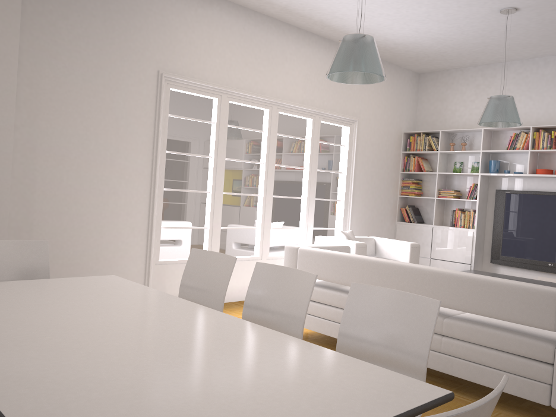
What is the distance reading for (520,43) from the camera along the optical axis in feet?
22.5

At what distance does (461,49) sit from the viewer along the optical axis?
23.9ft

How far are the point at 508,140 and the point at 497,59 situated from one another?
1.19 metres

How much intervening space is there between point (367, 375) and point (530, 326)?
2056 millimetres

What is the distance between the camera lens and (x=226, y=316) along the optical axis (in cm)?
255

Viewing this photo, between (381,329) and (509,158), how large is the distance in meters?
6.08

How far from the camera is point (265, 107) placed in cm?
650

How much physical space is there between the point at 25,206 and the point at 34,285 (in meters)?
1.93

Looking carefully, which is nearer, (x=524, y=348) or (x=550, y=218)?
(x=524, y=348)

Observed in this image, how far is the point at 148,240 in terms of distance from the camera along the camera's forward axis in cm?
547

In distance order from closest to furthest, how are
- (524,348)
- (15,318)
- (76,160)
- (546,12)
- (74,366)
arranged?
1. (74,366)
2. (15,318)
3. (524,348)
4. (76,160)
5. (546,12)

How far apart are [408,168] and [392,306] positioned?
6471mm

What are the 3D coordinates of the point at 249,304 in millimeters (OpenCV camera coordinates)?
(-161, 547, 3008)

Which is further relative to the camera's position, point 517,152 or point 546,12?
point 517,152

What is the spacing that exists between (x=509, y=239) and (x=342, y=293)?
4039mm

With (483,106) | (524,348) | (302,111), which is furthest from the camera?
(483,106)

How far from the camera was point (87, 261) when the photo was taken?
16.5 feet

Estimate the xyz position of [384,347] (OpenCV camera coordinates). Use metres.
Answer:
(0.47, 0.62, 2.37)

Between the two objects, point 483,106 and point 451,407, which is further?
point 483,106

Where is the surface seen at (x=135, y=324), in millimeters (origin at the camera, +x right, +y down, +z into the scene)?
(-619, 503, 2278)

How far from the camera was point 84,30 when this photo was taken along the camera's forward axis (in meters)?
4.87

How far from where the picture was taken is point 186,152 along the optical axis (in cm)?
580

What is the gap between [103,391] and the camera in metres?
1.53
